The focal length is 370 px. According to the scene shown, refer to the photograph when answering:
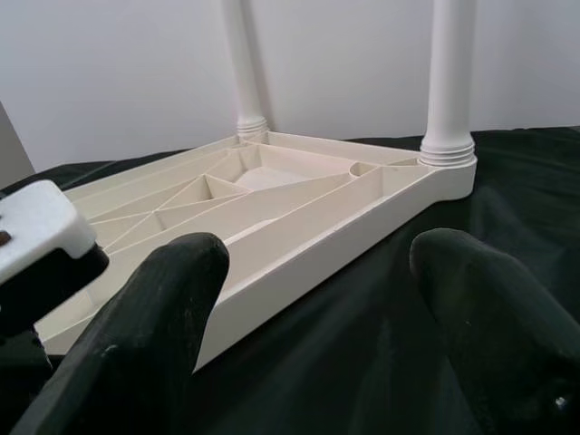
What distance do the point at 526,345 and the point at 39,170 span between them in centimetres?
88.7

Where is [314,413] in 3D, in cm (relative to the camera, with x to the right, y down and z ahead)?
(1.1, 9.1, 16.5)

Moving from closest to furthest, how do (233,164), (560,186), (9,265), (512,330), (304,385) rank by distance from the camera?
(512,330), (9,265), (304,385), (560,186), (233,164)

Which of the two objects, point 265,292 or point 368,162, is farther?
point 368,162

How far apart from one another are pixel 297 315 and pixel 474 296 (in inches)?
6.38

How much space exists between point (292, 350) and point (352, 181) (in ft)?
0.538

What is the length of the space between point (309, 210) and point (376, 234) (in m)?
0.054

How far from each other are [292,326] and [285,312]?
0.011 m

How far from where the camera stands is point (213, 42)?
1.847 feet

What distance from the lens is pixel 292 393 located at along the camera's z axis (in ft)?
0.581

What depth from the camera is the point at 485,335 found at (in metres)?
0.070

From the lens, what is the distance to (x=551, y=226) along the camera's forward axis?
0.275 meters

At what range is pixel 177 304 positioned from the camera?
68mm

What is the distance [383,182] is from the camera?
0.344m

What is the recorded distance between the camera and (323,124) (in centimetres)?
56.8

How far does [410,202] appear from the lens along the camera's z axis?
296 millimetres

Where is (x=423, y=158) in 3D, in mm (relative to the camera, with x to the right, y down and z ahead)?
(123, -50, 336)

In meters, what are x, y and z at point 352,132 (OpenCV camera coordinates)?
(0.095, -0.123, 0.562)

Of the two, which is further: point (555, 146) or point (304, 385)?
point (555, 146)

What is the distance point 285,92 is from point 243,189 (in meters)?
0.270

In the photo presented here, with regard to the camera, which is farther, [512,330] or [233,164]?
[233,164]

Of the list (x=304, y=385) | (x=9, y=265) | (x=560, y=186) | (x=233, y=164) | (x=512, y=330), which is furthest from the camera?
(x=233, y=164)

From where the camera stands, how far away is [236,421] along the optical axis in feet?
0.550
